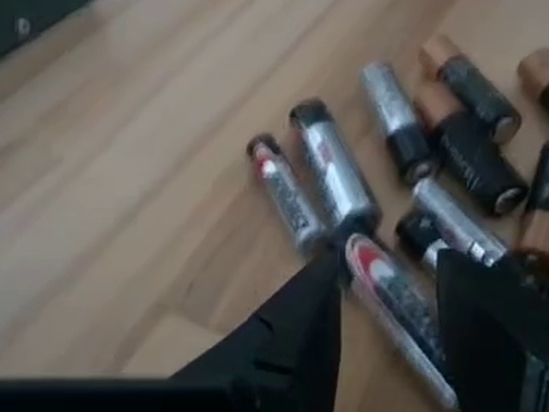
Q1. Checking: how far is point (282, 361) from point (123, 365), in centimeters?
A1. 7.0cm

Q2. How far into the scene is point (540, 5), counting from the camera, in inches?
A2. 7.9in

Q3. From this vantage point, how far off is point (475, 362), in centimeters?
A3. 8.0cm

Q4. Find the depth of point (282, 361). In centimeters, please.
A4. 6.2cm

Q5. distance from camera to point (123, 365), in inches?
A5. 4.7in

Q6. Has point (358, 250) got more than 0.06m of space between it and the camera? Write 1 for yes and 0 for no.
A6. 1

